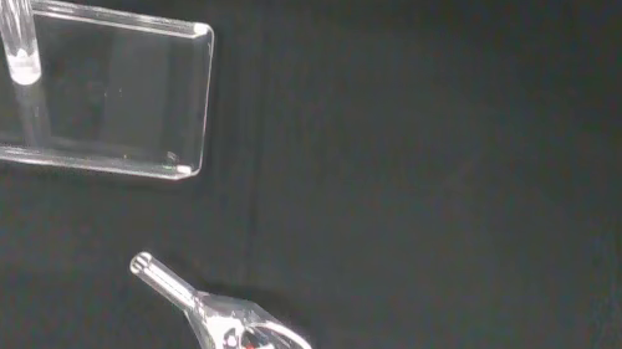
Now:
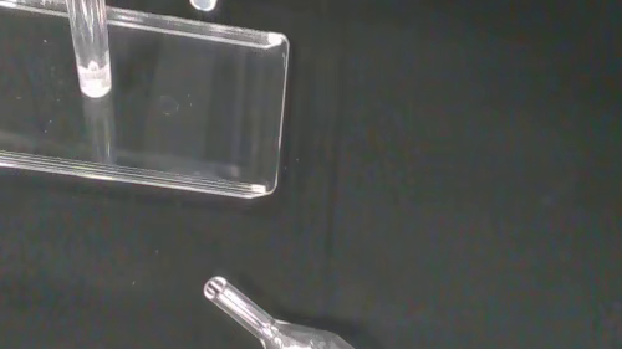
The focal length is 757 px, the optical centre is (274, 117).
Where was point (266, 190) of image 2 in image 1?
[192, 171]
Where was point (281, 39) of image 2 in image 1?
[207, 29]
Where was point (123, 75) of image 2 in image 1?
[54, 63]
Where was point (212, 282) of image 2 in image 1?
[138, 257]
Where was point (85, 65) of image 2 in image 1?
[13, 53]
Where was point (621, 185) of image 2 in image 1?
[522, 163]
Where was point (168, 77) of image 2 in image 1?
[98, 66]
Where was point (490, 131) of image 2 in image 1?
[403, 114]
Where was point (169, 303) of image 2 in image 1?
[98, 278]
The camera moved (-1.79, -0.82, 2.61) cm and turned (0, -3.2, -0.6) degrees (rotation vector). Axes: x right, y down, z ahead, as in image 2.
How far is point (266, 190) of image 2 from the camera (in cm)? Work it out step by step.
In image 1: (192, 171)
Lens distortion: small
With the camera's turn undone = (192, 171) rotated by (0, 3.2, 0.6) degrees = (234, 170)
Shift in x = 234 - 266 = -32 px
Pixels from centre = 234 - 274 = -40 px
Depth = (focal length · move right - pixels from centre · move ahead) / shift = (757 · (-1.79) - (-40) · 2.61) / (-32) = (-1355.03 - (-104.4)) / (-32) = -1250.63 / (-32) = 39.1 cm
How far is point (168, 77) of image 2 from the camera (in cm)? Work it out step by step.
In image 1: (98, 66)
Lens distortion: small
With the camera's turn undone = (98, 66) rotated by (0, 3.2, 0.6) degrees = (143, 65)
Shift in x = 143 - 168 = -25 px
Pixels from centre = 143 - 274 = -131 px
Depth = (focal length · move right - pixels from centre · move ahead) / shift = (757 · (-1.79) - (-131) · 2.61) / (-25) = (-1355.03 - (-341.91)) / (-25) = -1013.12 / (-25) = 40.5 cm
